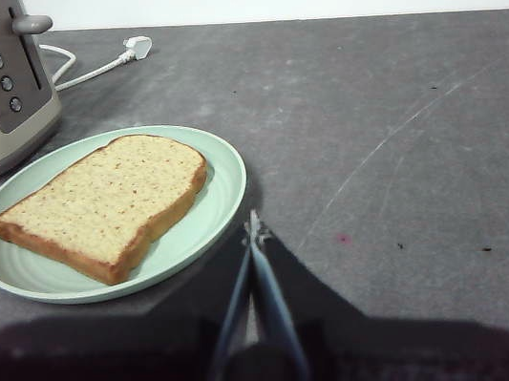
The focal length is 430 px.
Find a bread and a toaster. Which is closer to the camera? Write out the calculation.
Bread: pixel (95, 218), depth ≈ 30.9 cm
Toaster: pixel (0, 104), depth ≈ 37.8 cm
Compare the depths: 30.9 < 37.8
Answer: bread
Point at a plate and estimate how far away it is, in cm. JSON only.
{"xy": [17, 270], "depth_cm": 29.4}
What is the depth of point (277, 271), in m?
0.098
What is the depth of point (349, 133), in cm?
40.9
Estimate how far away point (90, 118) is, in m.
0.496
